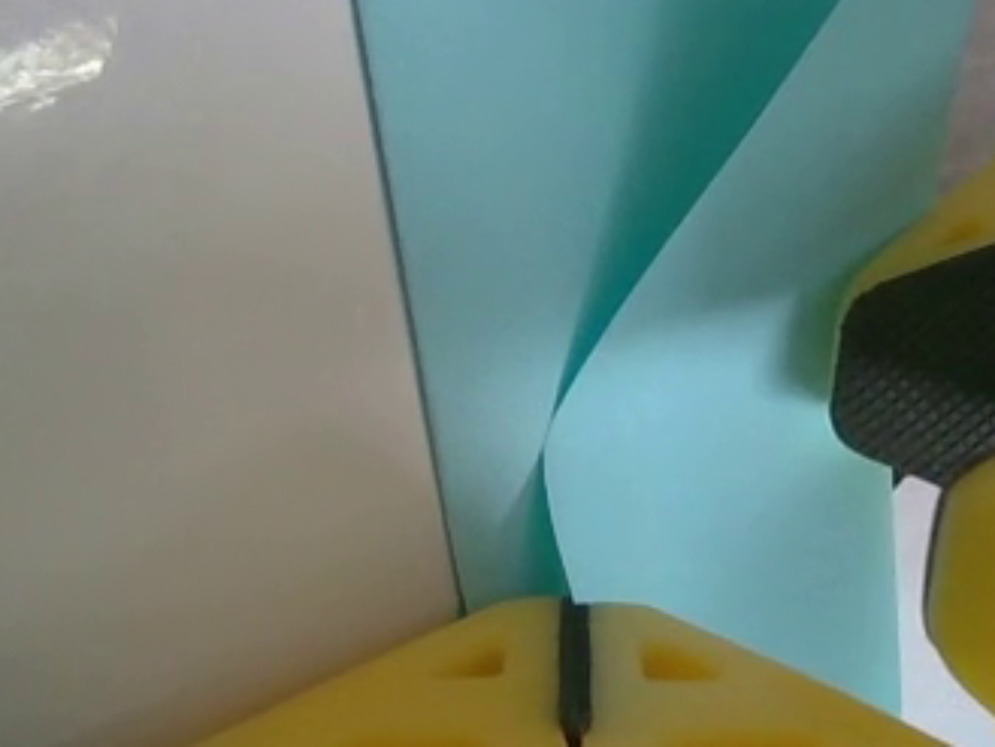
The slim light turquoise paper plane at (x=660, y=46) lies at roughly 4.1 inches from the camera.
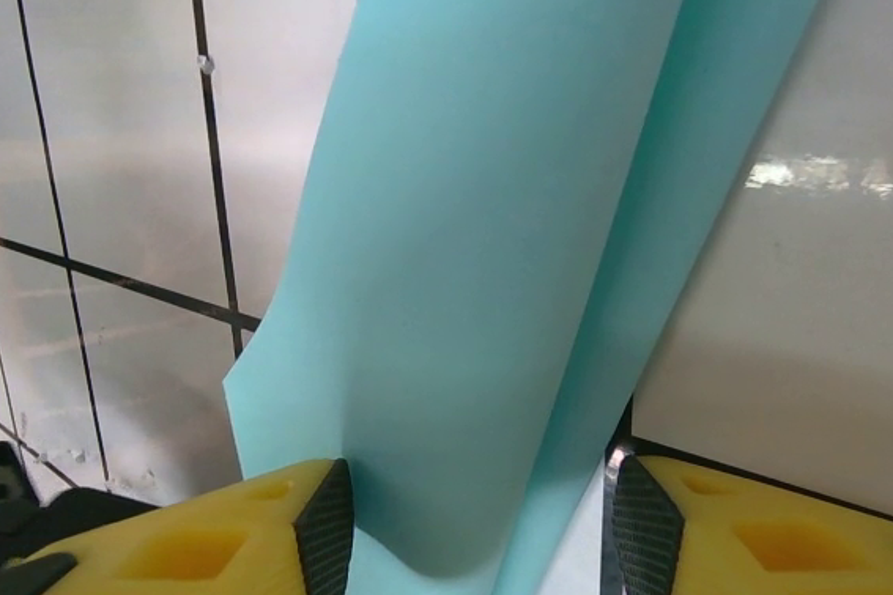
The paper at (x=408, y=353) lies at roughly 3.6 inches from the camera.
